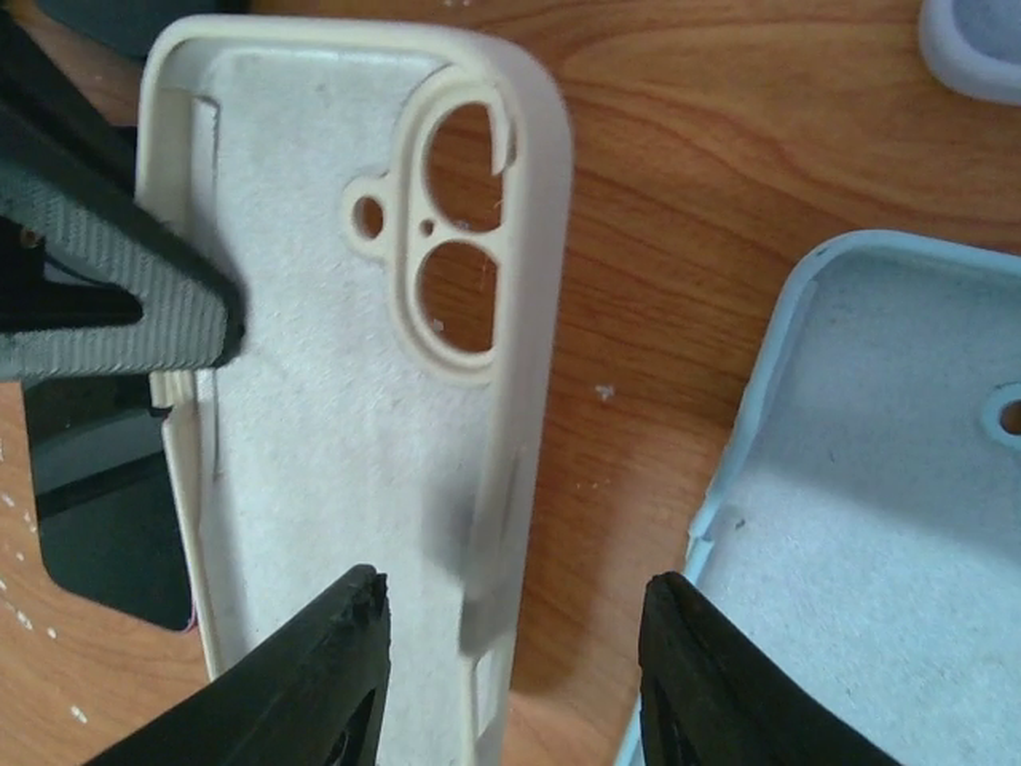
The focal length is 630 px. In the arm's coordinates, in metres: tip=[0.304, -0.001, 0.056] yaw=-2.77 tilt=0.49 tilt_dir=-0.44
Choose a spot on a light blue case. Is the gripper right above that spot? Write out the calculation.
Light blue case: pixel (855, 541)
Going straight down, the gripper lands at: (520, 591)
Offset right in the image ≈ 0.052 m
Offset up in the image ≈ -0.001 m
Image right, in the arm's axes = (cos(yaw), sin(yaw)) = (cos(-2.77), sin(-2.77)) = (-0.932, -0.363)
Image up, in the arm's axes = (-sin(yaw), cos(yaw)) = (0.363, -0.932)
Move = offset right × image right + offset up × image up = 0.052 × (-0.932, -0.363) + (-0.001) × (0.363, -0.932) = (-0.049, -0.018) m
Target = tip + move = (0.304, -0.001) + (-0.049, -0.018) = (0.255, -0.019) m
Distance to move = √((-0.049)² + (-0.018)²) = 0.052 m
Lined up (within 0.02 m)? 0.052 ≥ 0.02, so no
